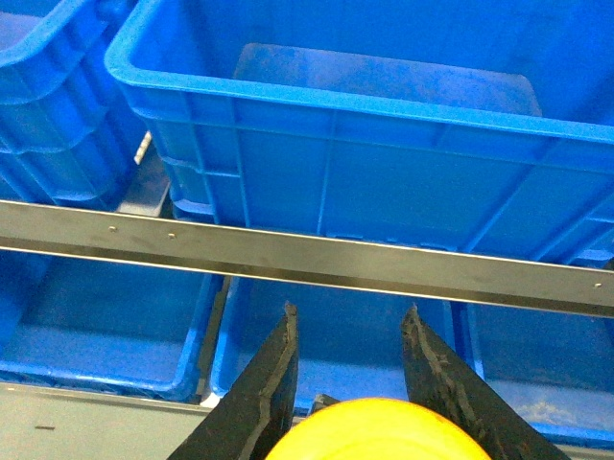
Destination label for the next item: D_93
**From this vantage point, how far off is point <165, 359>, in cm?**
about 77.5 cm

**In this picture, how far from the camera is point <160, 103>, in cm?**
about 23.3 cm

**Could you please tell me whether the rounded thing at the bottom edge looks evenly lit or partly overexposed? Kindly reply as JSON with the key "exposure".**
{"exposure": "partly overexposed"}

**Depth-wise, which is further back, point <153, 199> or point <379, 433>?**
point <153, 199>

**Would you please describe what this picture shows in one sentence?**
Blue plastic bins sit on two levels of a metal rack, with dark gripper fingers and a bright, rounded orange and white thing in the foreground.

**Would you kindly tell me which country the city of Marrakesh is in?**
Morocco

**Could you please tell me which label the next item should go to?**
D_93

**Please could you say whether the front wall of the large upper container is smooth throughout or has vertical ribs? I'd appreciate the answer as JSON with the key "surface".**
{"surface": "vertical ribs"}

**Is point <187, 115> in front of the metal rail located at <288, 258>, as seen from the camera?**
yes

